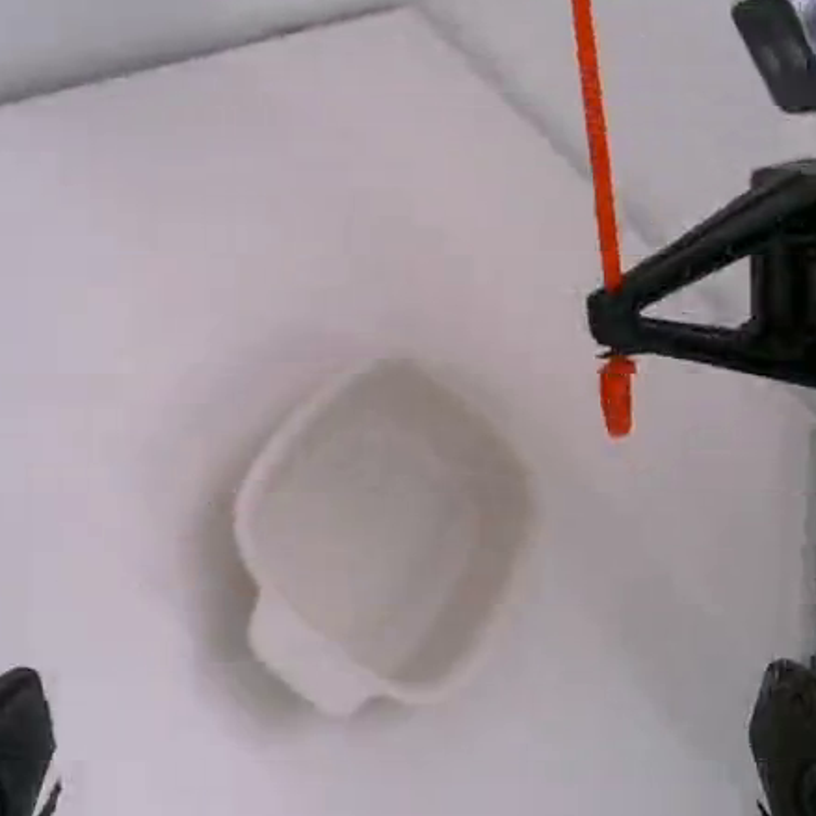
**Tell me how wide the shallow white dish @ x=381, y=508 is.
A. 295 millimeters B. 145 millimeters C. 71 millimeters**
B

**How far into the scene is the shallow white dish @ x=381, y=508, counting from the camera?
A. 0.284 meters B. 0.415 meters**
B

